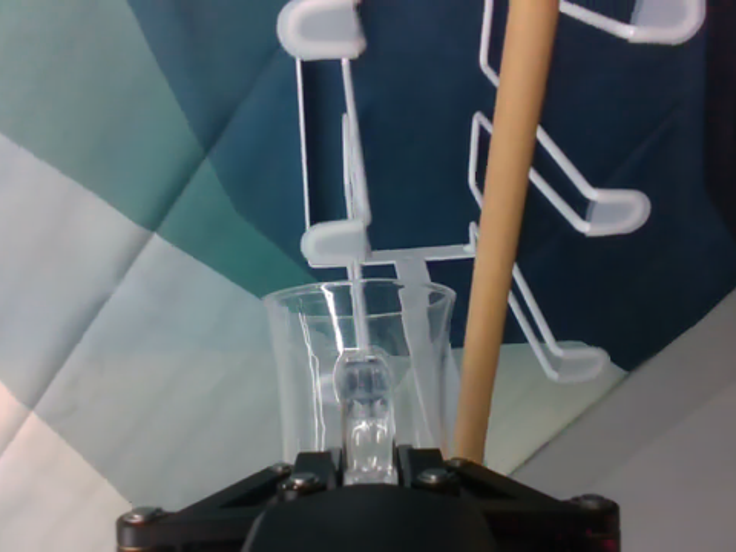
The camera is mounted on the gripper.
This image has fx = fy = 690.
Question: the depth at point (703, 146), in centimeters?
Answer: 43.9 cm

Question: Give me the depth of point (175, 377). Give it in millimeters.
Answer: 505 mm

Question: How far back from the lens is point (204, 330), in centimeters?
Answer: 48.3 cm

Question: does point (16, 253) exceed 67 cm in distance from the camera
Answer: No

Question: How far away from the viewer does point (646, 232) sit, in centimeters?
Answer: 47.2 cm

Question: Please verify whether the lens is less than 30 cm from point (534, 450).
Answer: No

